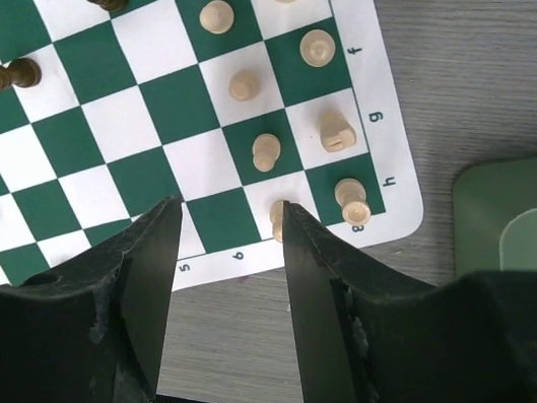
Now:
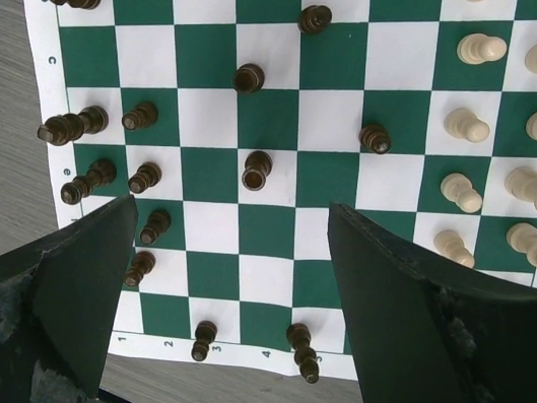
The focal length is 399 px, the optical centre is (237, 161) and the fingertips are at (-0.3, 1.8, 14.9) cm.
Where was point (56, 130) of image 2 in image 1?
out of view
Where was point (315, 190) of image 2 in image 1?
[89, 78]
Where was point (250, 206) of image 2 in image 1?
[42, 122]
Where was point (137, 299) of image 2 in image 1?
out of view
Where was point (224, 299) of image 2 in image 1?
[69, 232]
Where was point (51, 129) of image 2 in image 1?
out of view
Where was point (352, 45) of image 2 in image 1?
out of view
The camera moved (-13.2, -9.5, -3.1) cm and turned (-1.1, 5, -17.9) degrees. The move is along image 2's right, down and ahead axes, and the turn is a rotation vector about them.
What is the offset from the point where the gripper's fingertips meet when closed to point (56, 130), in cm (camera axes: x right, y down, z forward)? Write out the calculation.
Match in image 1: out of view, so can't triangulate
Depth ≈ 20.8 cm
Right of the camera = (x - centre x) × depth / focal length = (56 - 237) × 20.8 / 399 = -9.4 cm
Down from the camera = (y - centre y) × depth / focal length = (130 - 161) × 20.8 / 399 = -1.6 cm
From the fingertips = (right, down, depth) - fingertips = (-9.4, -1.6, 20.8) - (-0.3, 1.8, 14.9) = (-9.1, -3.4, 5.9) cm
Would the fingertips close on that exact spot? no
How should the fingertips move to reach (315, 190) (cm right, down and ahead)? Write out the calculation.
Match in image 1: (89, 78)
Lens distortion: small
Without the rotation = (89, 78) rotated by (1.1, -5, 17.9) degrees = (83, 18)
Shift in x = 83 - 315 = -232 px
Pixels from centre = 83 - 237 = -154 px
Depth = (focal length × move right - pixels from centre × move ahead) / shift = (399 × (-13.2) - (-154) × (-3.1)) / (-232) = (-5266.8 - 477.4) / (-232) = -5744.2 / (-232) = 24.8 cm
Right of the camera = (x - centre x) × depth / focal length = (315 - 237) × 24.8 / 399 = 4.8 cm
Down from the camera = (y - centre y) × depth / focal length = (190 - 161) × 24.8 / 399 = 1.8 cm
From the fingertips = (right, down, depth) - fingertips = (4.8, 1.8, 24.8) - (-0.3, 1.8, 14.9) = (5.1, 0.0, 9.9) cm
Would the fingertips close on that exact spot? no
